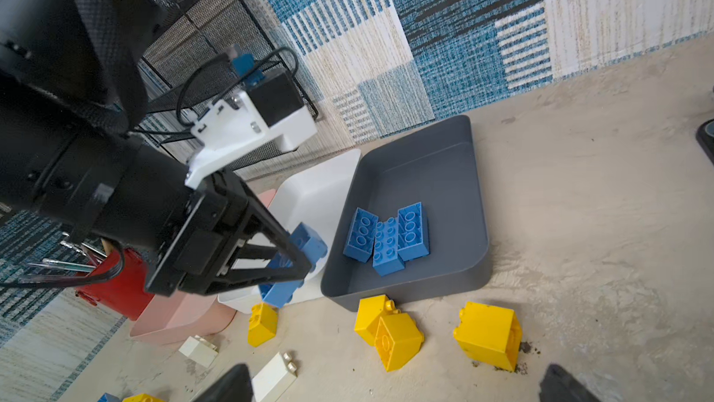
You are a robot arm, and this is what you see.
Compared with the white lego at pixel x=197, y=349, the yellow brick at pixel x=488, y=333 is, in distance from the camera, closer.
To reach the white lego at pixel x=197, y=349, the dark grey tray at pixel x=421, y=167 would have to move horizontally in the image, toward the left.
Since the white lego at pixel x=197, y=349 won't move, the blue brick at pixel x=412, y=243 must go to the left in the image to meet it.
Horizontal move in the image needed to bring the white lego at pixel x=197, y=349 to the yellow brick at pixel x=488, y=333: right.
